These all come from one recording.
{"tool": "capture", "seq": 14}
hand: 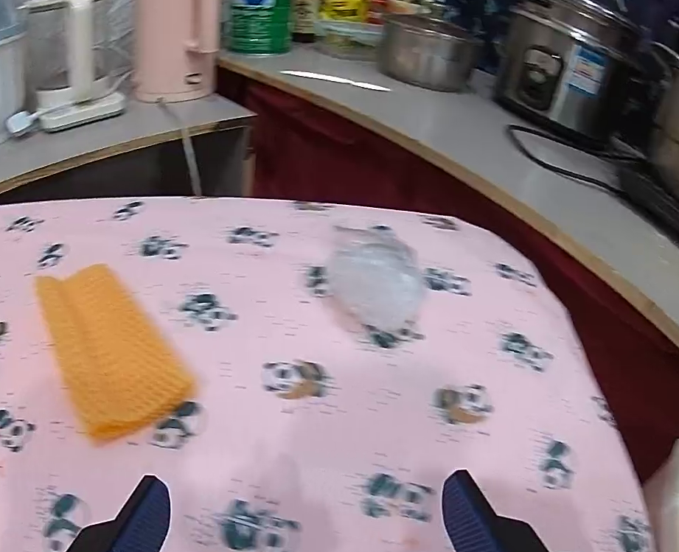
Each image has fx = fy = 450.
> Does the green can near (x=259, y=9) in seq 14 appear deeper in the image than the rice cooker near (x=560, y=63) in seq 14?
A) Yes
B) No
A) Yes
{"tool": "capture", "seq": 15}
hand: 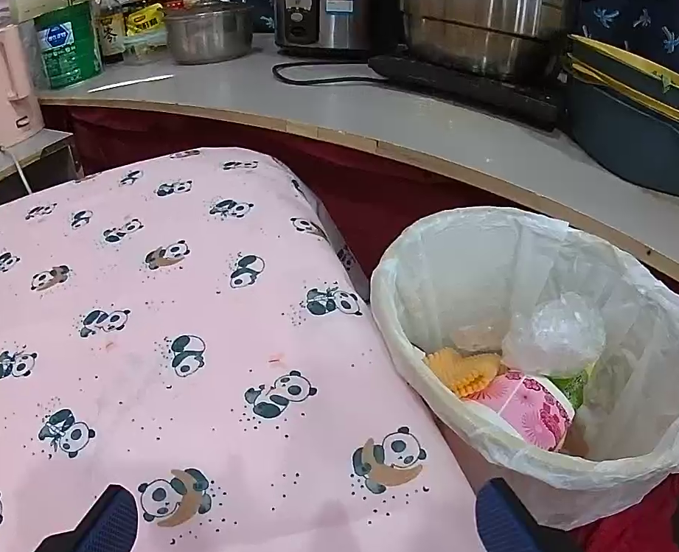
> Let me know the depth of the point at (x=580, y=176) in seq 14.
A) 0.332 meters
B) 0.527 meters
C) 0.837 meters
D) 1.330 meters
B) 0.527 meters
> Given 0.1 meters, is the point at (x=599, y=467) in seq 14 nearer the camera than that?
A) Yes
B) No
B) No
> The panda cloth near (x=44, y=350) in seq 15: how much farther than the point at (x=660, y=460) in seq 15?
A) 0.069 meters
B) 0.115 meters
A) 0.069 meters
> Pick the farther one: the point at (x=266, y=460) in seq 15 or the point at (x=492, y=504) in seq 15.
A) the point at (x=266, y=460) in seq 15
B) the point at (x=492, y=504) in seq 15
A) the point at (x=266, y=460) in seq 15
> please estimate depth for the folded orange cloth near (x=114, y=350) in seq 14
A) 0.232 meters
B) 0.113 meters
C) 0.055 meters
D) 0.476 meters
A) 0.232 meters
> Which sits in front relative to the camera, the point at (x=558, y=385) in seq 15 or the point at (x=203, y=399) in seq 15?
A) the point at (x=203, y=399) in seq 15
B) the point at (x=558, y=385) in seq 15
A) the point at (x=203, y=399) in seq 15
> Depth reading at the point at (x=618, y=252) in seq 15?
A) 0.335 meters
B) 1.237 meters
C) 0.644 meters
A) 0.335 meters
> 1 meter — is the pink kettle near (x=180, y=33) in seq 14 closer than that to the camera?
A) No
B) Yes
B) Yes
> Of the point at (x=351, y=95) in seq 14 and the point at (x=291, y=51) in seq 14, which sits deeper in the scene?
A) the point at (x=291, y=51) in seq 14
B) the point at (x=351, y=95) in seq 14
A) the point at (x=291, y=51) in seq 14
